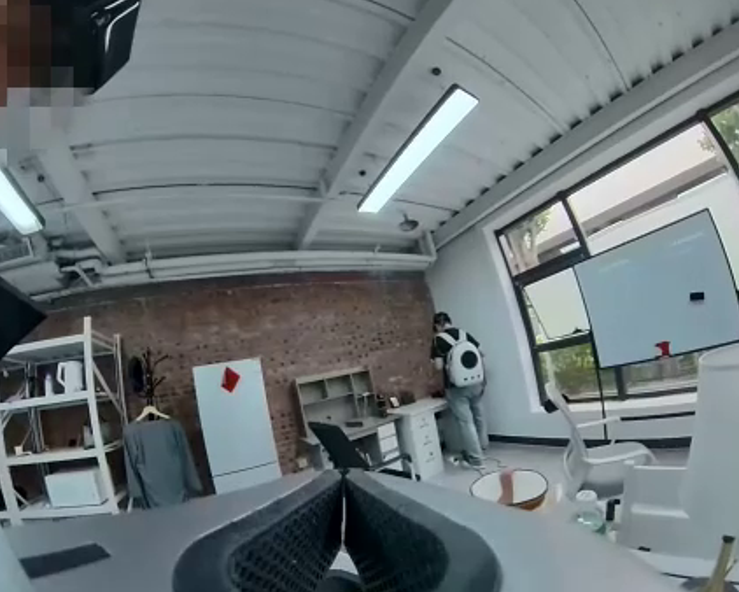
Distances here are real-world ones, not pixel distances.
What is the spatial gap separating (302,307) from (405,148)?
195.5 cm

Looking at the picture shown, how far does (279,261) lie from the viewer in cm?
267.7

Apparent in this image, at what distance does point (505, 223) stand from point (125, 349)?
444.1cm

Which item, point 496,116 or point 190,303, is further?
point 190,303

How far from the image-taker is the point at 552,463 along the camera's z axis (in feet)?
6.55

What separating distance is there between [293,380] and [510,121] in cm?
316.1

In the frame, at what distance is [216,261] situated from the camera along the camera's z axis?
7.571 ft

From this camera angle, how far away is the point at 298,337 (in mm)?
2802

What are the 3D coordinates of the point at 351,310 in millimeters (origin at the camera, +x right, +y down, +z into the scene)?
(-223, 179, 3241)

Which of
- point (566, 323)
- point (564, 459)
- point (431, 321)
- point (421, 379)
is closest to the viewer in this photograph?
point (564, 459)

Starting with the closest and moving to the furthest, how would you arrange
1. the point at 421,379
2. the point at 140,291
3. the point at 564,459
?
1. the point at 564,459
2. the point at 140,291
3. the point at 421,379

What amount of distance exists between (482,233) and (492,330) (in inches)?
47.38

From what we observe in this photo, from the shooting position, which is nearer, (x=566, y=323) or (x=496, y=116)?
(x=496, y=116)

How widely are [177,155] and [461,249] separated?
3269mm

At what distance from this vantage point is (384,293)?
3593mm

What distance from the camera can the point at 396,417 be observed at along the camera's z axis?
103.18 inches

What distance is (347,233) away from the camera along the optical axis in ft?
10.83

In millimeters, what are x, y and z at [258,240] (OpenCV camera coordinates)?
(-1255, -662, 2897)

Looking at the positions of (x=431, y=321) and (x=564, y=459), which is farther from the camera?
(x=431, y=321)

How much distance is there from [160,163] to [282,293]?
5.771ft

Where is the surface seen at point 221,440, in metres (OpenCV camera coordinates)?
(-1.089, 1.043, 1.578)

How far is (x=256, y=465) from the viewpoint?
5.345 feet

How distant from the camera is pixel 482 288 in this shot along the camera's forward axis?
3.31 meters
